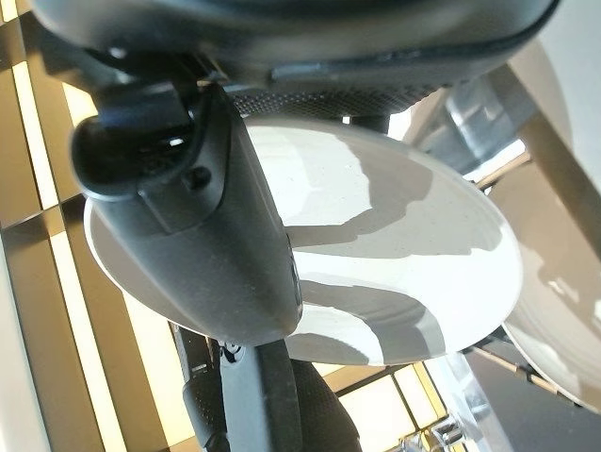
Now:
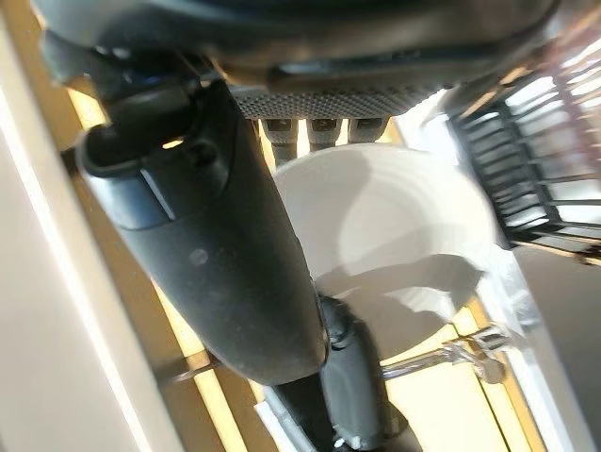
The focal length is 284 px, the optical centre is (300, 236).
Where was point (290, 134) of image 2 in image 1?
hidden
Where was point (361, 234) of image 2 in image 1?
hidden
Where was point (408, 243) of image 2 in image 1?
[322, 334]
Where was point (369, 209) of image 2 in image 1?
hidden
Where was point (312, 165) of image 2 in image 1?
hidden
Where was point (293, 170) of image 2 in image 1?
hidden
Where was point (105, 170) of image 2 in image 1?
on the gripper
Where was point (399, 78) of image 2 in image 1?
on the gripper
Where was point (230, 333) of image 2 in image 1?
on the gripper
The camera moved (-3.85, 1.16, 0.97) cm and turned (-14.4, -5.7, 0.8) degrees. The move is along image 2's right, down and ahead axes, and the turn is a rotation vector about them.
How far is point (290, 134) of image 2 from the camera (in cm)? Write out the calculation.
Same point in image 1: hidden, so can't triangulate
Estimated depth ≈ 14.0 cm
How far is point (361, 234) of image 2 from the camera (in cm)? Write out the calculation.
Same point in image 1: hidden, so can't triangulate
Estimated depth ≈ 19.3 cm
